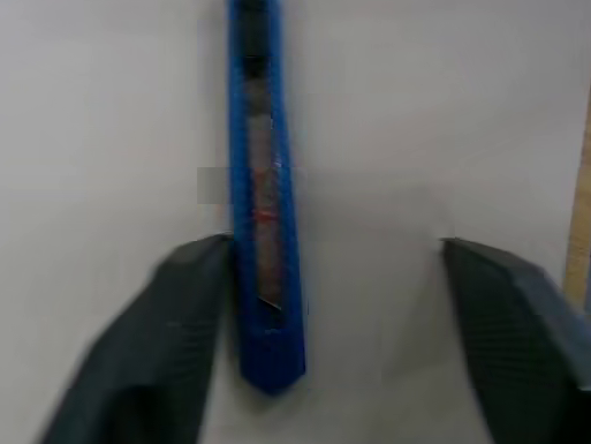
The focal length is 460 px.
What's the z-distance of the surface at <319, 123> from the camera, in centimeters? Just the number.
11.2
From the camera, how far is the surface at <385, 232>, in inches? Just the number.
4.1
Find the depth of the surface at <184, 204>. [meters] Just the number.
0.105
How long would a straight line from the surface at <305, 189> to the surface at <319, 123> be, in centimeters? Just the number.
1.7
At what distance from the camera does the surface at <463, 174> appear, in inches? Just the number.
4.2
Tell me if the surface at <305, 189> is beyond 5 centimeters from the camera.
yes
